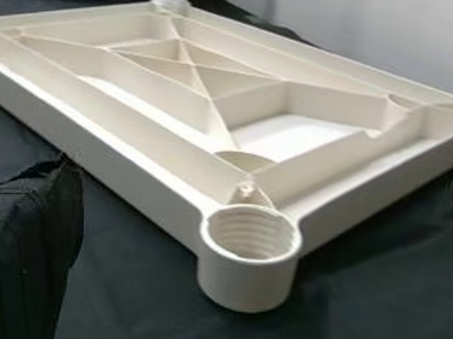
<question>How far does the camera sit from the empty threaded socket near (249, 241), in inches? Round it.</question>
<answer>Approx. 12 in</answer>
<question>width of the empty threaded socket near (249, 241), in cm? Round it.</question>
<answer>Approx. 5 cm</answer>
